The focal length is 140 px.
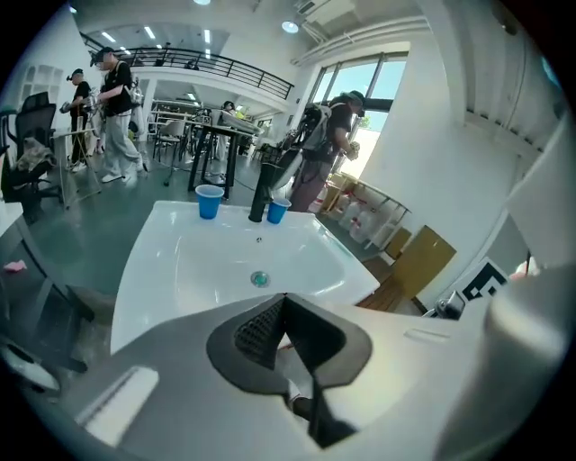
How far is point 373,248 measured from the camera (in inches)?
72.40

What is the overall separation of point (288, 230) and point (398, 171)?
2.485 meters

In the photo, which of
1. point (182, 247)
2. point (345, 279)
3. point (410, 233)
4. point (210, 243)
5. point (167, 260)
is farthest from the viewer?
point (410, 233)

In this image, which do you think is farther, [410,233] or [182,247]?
[410,233]

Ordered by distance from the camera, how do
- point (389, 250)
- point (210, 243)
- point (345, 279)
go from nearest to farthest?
point (210, 243), point (345, 279), point (389, 250)

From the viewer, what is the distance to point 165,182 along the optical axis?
4.220 feet

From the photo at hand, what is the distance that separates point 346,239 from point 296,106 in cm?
521.2

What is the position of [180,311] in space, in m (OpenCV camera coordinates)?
(-0.153, 0.121, 0.151)

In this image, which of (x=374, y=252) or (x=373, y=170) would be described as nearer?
(x=374, y=252)

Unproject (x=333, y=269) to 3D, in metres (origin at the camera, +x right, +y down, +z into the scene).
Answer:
(0.141, 0.119, 0.377)

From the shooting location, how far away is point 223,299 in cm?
20.8

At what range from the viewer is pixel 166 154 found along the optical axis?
2179mm

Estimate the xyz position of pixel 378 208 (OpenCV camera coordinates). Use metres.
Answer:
(1.374, -0.308, 1.767)

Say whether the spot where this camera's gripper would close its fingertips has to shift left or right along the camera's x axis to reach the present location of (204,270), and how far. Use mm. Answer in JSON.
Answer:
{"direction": "left", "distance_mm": 162}

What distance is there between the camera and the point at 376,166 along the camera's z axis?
2.081m

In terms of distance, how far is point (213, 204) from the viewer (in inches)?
13.03

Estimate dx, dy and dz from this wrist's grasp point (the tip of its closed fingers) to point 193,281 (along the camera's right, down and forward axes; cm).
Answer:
(-16.9, 3.8, 9.2)

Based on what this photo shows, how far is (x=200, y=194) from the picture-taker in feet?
0.982

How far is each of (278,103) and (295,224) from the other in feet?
20.196

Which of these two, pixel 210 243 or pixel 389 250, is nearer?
pixel 210 243

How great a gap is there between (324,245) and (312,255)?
0.065 m

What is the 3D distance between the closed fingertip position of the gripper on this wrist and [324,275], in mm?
282

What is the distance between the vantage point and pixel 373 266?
1587 millimetres

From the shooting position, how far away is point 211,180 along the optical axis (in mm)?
1766

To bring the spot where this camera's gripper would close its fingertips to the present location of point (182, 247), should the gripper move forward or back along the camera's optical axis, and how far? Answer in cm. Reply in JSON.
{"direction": "forward", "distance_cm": 13.6}

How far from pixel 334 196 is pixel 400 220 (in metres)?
1.134

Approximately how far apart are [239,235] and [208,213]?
0.104m
